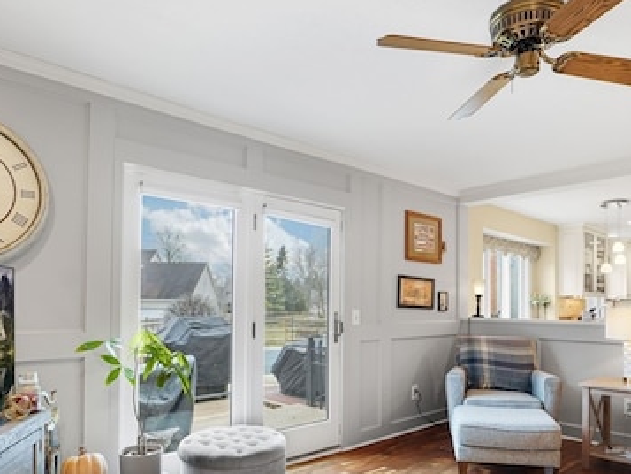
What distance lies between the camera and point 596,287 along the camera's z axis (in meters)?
7.08

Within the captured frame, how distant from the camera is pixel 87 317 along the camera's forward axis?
8.78ft

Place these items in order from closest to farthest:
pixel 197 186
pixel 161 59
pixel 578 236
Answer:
pixel 161 59, pixel 197 186, pixel 578 236

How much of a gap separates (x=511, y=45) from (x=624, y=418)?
11.0 feet

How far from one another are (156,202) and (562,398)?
3852 millimetres

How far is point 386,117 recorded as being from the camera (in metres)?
3.23

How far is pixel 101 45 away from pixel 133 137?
2.08 ft

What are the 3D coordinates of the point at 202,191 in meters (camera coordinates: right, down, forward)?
(-0.74, -0.28, 3.29)

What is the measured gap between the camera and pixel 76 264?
8.84 feet

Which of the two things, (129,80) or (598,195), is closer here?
(129,80)

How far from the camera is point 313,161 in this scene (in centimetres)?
391

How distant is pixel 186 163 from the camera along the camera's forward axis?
10.4ft

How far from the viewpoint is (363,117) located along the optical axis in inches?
128

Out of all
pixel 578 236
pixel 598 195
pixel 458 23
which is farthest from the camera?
pixel 578 236

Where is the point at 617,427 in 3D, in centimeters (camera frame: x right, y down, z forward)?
(254, 159, 376)

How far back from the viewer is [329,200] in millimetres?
3961

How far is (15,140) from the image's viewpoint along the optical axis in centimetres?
254

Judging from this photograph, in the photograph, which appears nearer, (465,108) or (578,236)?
(465,108)

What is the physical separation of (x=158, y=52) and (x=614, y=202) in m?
5.32

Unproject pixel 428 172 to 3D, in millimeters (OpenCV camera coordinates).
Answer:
(1063, -582, 4504)

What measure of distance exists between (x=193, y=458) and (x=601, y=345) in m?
3.49

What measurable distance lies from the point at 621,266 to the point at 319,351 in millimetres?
6288

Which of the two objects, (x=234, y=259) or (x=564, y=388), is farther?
(x=564, y=388)
